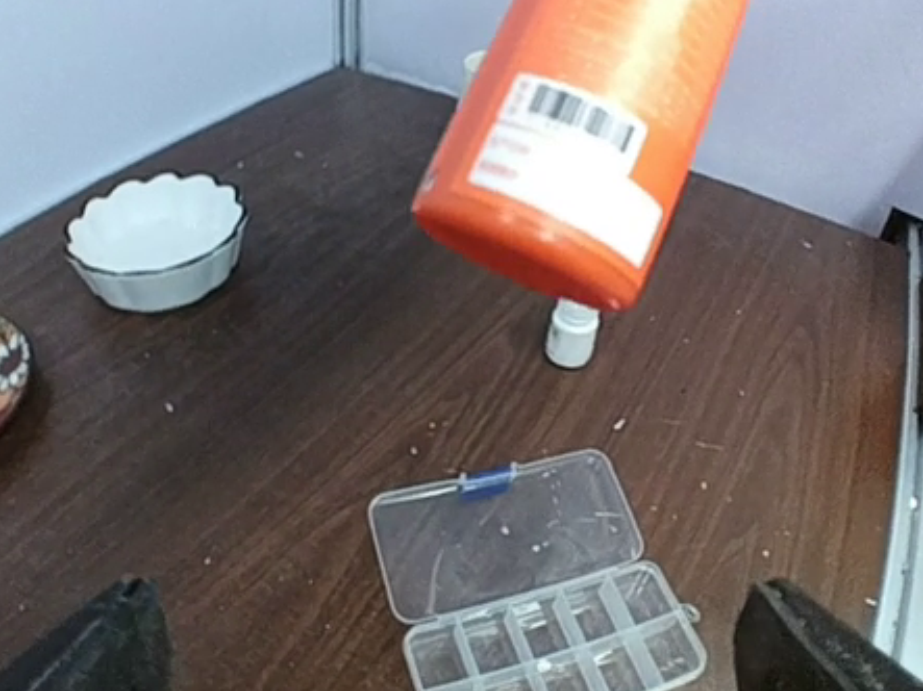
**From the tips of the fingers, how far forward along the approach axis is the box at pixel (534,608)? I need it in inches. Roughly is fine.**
around 6 inches

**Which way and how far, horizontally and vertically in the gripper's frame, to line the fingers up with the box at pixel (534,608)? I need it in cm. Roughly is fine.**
right by 4 centimeters; down by 19 centimeters

